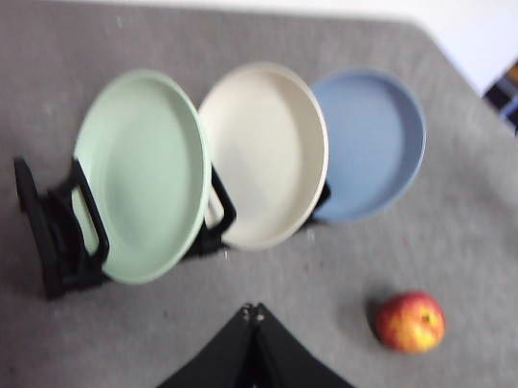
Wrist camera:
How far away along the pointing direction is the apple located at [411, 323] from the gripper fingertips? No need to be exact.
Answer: About 32cm
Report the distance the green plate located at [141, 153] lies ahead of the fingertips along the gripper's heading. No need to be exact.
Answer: About 32cm
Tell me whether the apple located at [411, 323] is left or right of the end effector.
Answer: Right
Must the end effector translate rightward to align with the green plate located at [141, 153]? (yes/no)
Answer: No
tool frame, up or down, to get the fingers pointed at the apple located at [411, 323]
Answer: Down
